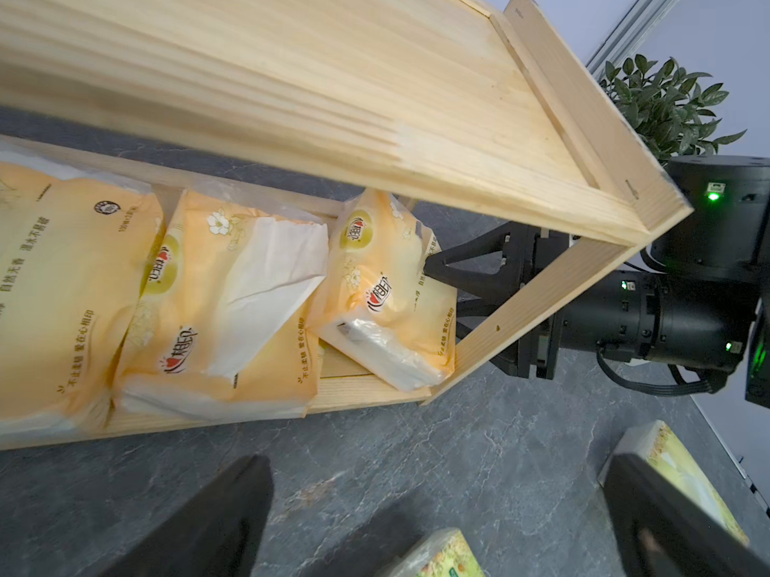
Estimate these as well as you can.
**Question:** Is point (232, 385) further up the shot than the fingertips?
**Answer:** Yes.

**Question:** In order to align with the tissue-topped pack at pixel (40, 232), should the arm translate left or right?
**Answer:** Left, I think.

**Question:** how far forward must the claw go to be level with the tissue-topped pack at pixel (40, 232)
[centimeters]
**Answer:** Still 9.8 cm.

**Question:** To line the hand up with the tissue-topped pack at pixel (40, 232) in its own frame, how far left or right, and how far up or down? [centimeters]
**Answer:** Move 18.7 cm to the left and 2.7 cm up.

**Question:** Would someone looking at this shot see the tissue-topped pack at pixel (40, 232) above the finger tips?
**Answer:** Yes.

